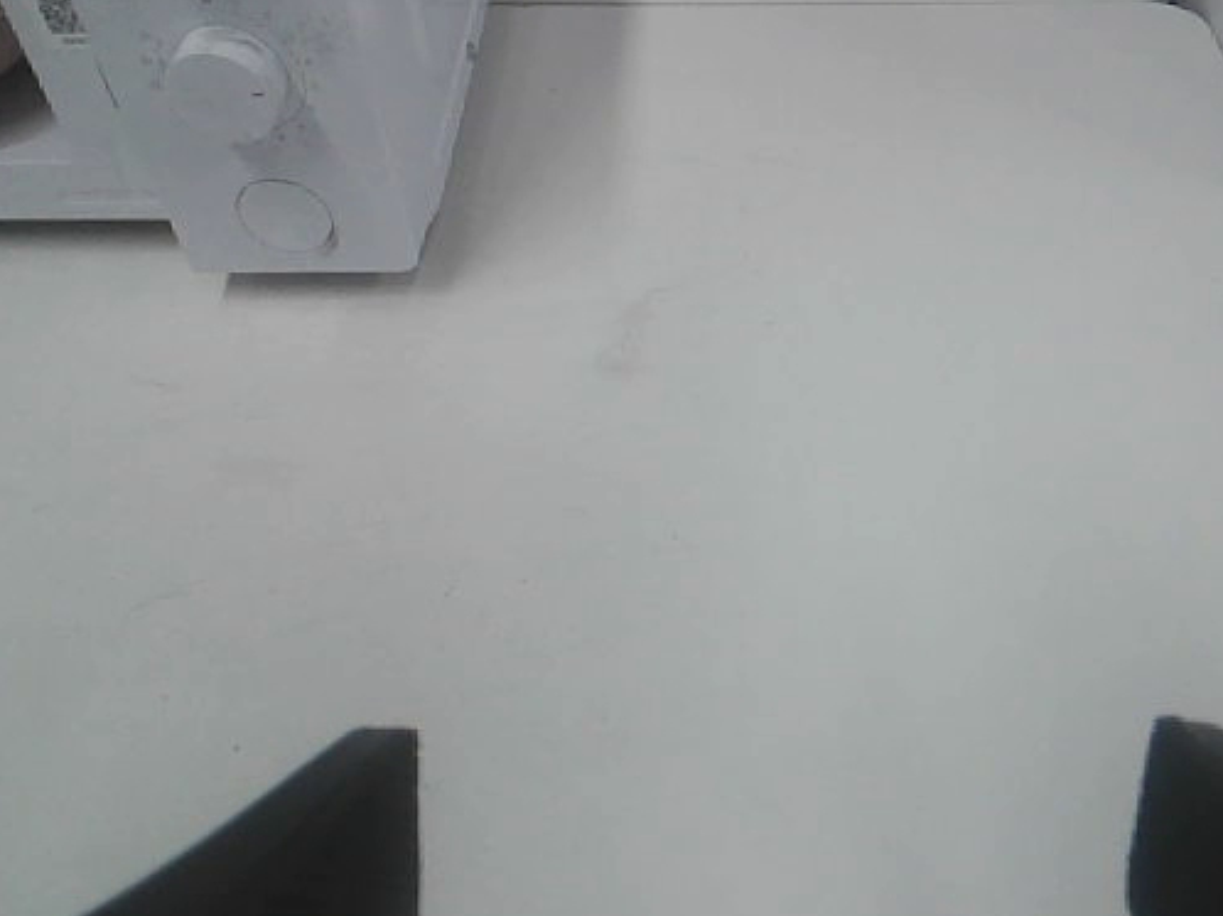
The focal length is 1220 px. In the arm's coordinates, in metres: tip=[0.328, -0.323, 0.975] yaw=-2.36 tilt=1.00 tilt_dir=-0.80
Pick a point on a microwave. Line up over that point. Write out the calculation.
Microwave: at (264, 99)
Spot straight below the gripper: below the picture
Offset right in the picture ≈ -0.170 m
Offset up in the picture ≈ 0.321 m
Picture right, in the arm's axes = (cos(yaw), sin(yaw)) = (cos(-2.36), sin(-2.36)) = (-0.710, -0.704)
Picture up, in the arm's axes = (-sin(yaw), cos(yaw)) = (0.704, -0.710)
Move = offset right * picture right + offset up * picture up = -0.170 * (-0.710, -0.704) + 0.321 * (0.704, -0.710) = (0.347, -0.108) m
Target = tip + move = (0.328, -0.323) + (0.347, -0.108) = (0.675, -0.431) m
Distance to move = sqrt(0.347^2 + (-0.108)^2) = 0.363 m
Lined up before the move (within 0.02 m)? 0.363 >= 0.02, so no
